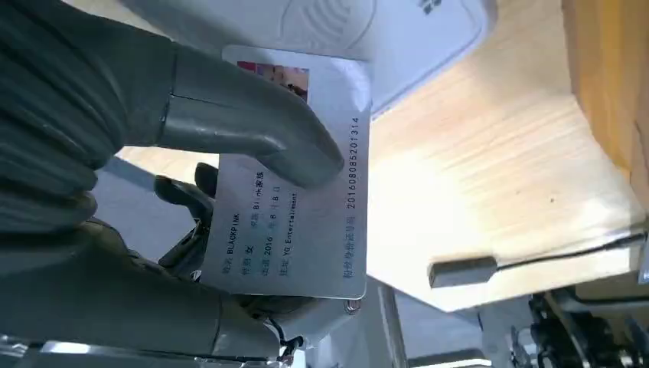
Which is farther out, point 383,188 or point 421,243?
A: point 383,188 B: point 421,243
Answer: B
Which is farther out, point 467,74 or point 500,215?
A: point 500,215 B: point 467,74
Answer: A
Which is farther out, point 558,24 or point 602,42?
A: point 602,42 B: point 558,24
Answer: B
distance point 421,243 and point 467,74
A: 2.2 inches B: 7.4 inches C: 1.2 inches D: 4.1 inches
Answer: B
